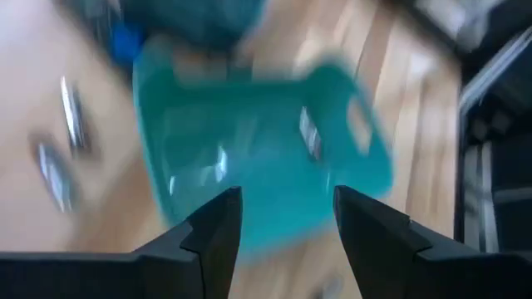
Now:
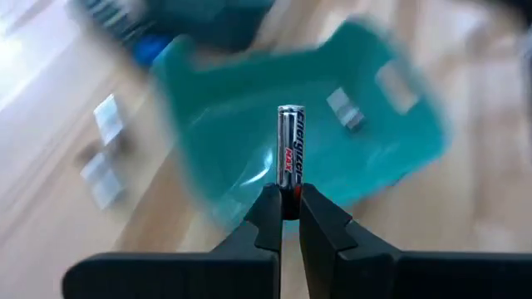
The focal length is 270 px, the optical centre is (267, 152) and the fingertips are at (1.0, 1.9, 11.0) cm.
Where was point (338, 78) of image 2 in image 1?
[307, 103]
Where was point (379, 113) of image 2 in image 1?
[339, 143]
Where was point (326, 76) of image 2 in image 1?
[296, 99]
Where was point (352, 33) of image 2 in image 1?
[326, 74]
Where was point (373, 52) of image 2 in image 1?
[343, 89]
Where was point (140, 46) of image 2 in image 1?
[113, 38]
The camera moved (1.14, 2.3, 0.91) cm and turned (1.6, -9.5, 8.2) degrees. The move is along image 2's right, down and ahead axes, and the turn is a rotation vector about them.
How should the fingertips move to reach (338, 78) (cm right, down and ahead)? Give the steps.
In image 1: (307, 103)
Lens distortion: small
Without the rotation = (307, 103) rotated by (-1.6, 9.5, -8.2) degrees = (347, 100)
Shift in y = 100 - 78 = 22 px
Pixels from centre = 100 - 152 = -52 px
Depth = (focal length × move down - pixels from centre × move ahead) / shift = (270 × 2.3 - (-52) × 0.91) / 22 = (621 - (-47.32)) / 22 = 668.32 / 22 = 30.4 cm
Right of the camera = (x - centre x) × depth / focal length = (338 - 267) × 30.4 / 270 = 8.0 cm
Down from the camera = (y - centre y) × depth / focal length = (78 - 152) × 30.4 / 270 = -8.3 cm
Offset = (right, down, depth) - fingertips = (8.0, -8.3, 30.4) - (1.0, 1.9, 11.0) = (7.0, -10.2, 19.4) cm
Between the fingers? no
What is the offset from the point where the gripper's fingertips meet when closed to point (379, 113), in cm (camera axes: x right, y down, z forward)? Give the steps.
In image 1: (339, 143)
Lens distortion: small
Without the rotation = (339, 143) rotated by (-1.6, 9.5, -8.2) degrees = (388, 136)
Shift in y = 136 - 113 = 23 px
Pixels from centre = 136 - 152 = -16 px
Depth = (focal length × move down - pixels from centre × move ahead) / shift = (270 × 2.3 - (-16) × 0.91) / 23 = (621 - (-14.56)) / 23 = 635.56 / 23 = 27.6 cm
Right of the camera = (x - centre x) × depth / focal length = (379 - 267) × 27.6 / 270 = 11.4 cm
Down from the camera = (y - centre y) × depth / focal length = (113 - 152) × 27.6 / 270 = -4.0 cm
Offset = (right, down, depth) - fingertips = (11.4, -4.0, 27.6) - (1.0, 1.9, 11.0) = (10.4, -5.9, 16.6) cm
Between the fingers? no
